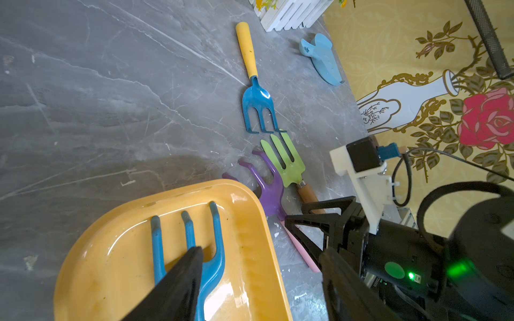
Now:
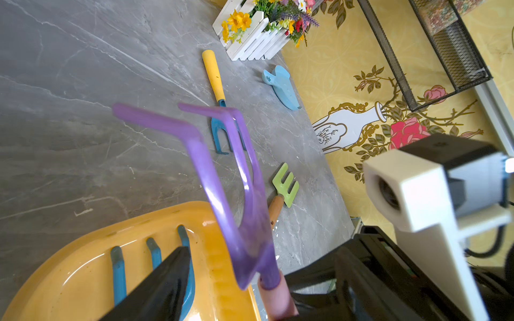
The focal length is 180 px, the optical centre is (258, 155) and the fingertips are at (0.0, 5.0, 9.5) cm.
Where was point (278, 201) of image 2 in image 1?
[313, 185]
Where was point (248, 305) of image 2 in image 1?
[275, 285]
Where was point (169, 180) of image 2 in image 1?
[201, 157]
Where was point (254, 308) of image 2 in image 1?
[281, 289]
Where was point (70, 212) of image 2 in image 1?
[117, 182]
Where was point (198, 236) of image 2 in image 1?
[228, 213]
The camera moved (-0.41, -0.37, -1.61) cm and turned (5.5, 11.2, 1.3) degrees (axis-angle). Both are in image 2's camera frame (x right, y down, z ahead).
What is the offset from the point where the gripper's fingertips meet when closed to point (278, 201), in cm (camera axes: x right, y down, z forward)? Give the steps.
Same point in image 1: (313, 185)
Lens distortion: small
Without the rotation = (313, 185) rotated by (-5.5, -11.2, -1.3) degrees = (278, 201)
Shift in x = 278 − 278 = 0 px, too small to triangulate
Depth ≈ 35.5 cm
Right of the camera ≈ 4.1 cm
Down from the camera ≈ 8.5 cm
Offset = (right, down, depth) − fingertips = (4.1, 8.5, 35.5) − (0.0, 5.0, 9.5) = (4.1, 3.5, 26.0) cm
Between the fingers? no
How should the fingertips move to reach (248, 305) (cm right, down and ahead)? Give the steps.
Same point in image 1: (275, 285)
Lens distortion: small
Without the rotation = (275, 285) rotated by (-5.5, -11.2, -1.3) degrees = (243, 313)
Shift in y = 313 − 305 = 8 px, too small to triangulate
Depth ≈ 20.0 cm
Right of the camera ≈ -1.1 cm
Down from the camera ≈ 15.7 cm
Offset = (right, down, depth) − fingertips = (-1.1, 15.7, 20.0) − (0.0, 5.0, 9.5) = (-1.1, 10.7, 10.5) cm
Between the fingers? no
